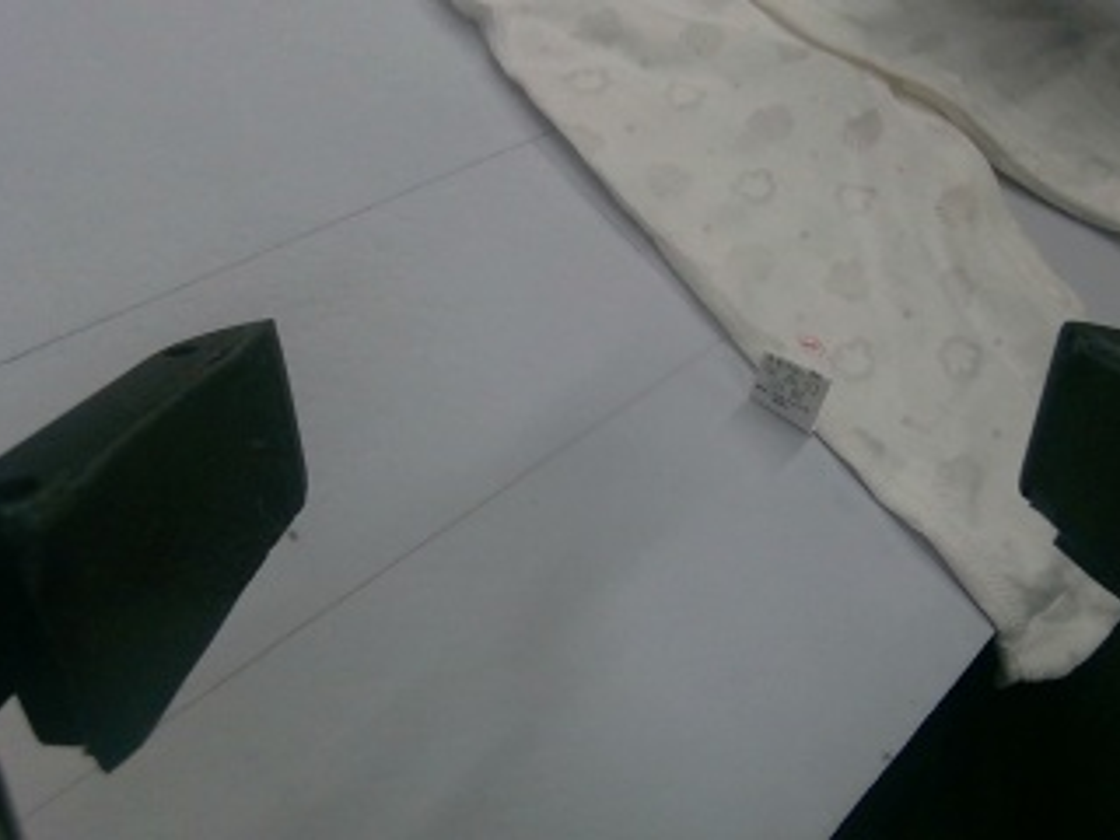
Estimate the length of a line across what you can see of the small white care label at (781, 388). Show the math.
True span ≈ 1.9 cm
Edge pixels: (758, 378), (822, 405)
Span in pixels = √((822 - 758)² + (405 - 378)²) = 69 px
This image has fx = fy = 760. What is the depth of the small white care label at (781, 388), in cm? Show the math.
Distance = focal length × true span / span in pixels = 760 × 1.9 / 69 = 20.9 cm
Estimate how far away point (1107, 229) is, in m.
0.28
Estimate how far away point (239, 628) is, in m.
0.16
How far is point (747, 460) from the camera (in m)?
0.21
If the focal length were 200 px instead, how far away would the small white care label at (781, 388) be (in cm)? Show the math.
Distance = focal length × true span / span in pixels = 200 × 1.9 / 69 = 5.5 cm
